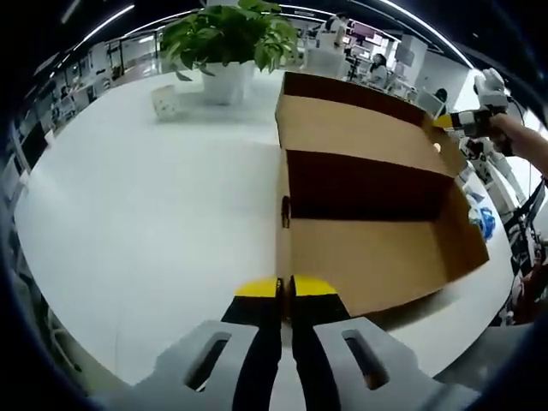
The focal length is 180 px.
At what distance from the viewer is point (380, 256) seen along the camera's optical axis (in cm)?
19.8

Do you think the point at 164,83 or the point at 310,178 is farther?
the point at 164,83

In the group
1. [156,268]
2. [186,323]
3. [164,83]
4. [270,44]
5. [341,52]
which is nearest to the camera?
[186,323]

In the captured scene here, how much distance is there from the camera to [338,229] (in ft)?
0.71

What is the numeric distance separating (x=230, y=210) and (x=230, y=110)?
0.994 ft

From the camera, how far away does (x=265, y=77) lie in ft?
2.16

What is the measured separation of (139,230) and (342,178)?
275mm

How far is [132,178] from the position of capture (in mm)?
242

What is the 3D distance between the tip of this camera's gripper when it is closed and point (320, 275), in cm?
7.8

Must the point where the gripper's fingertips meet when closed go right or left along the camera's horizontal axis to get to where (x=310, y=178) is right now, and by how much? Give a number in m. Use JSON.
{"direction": "right", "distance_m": 0.034}

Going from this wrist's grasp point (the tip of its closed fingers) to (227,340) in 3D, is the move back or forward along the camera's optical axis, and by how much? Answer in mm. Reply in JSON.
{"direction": "back", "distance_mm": 72}

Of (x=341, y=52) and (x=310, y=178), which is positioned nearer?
(x=310, y=178)

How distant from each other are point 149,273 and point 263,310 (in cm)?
17.8

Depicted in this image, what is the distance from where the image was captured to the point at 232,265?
0.617 ft

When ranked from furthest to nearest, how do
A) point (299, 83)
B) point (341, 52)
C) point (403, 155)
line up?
1. point (341, 52)
2. point (299, 83)
3. point (403, 155)

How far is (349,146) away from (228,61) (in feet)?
1.09

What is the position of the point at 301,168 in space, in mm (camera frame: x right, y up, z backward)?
(21, 31, -188)

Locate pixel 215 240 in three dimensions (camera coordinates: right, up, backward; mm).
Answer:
(-80, -50, -204)

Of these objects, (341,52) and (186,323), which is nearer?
(186,323)

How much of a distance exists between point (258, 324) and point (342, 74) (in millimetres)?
2211

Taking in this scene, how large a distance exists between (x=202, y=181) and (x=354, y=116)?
0.26 meters

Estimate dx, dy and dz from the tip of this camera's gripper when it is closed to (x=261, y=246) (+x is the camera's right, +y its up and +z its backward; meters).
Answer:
(-0.022, -0.006, -0.084)

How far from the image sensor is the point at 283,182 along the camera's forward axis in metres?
0.15

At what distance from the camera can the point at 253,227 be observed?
0.22 meters

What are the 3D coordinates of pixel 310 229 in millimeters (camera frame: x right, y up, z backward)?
(34, -38, -215)

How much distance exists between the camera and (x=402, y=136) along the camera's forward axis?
0.777ft

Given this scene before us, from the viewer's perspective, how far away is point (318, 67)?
5.268 ft
